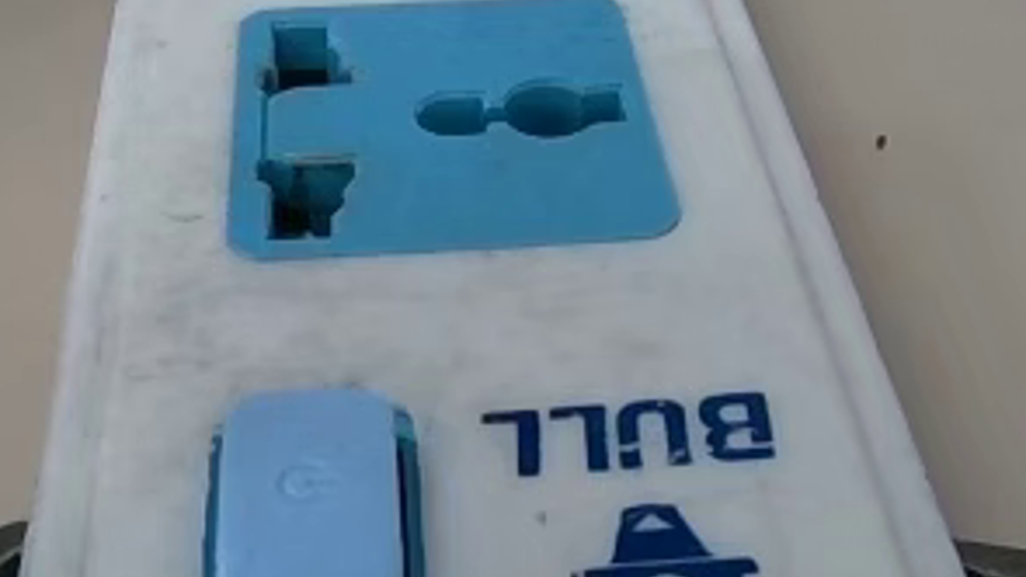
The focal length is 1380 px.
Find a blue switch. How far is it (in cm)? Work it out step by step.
Position in the image: (304, 540)
Edges: (213, 526), (401, 526)
Apparent size = 401 - 213 = 188 px
Actual size: about 1.0 cm
Depth = focal length * actual size / apparent size = 1380 * 1.0 / 188 = 7.3 cm
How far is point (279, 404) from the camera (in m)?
0.082
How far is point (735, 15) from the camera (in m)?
0.115
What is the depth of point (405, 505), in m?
0.079
